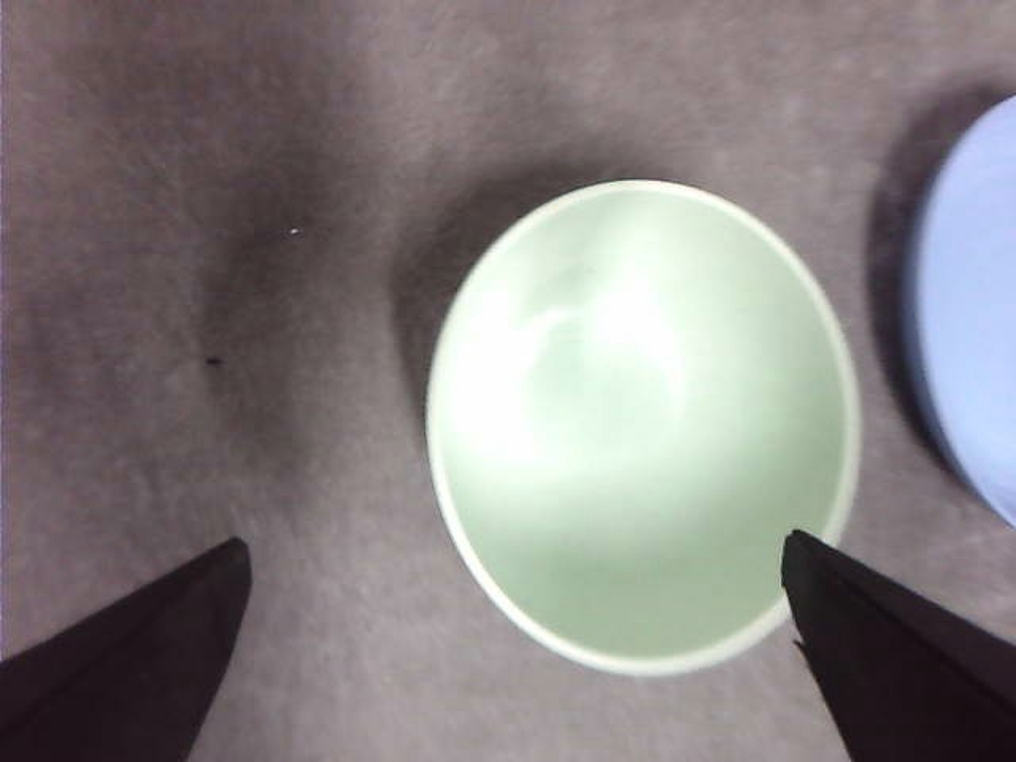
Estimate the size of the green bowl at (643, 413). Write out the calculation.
Physical span ≈ 14.0 cm
Opposite edges: (643, 181), (643, 673)
Apparent span = 673 - 181 = 492 px
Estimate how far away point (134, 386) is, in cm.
21.3
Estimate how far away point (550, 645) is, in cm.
19.3
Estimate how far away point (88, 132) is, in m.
0.213
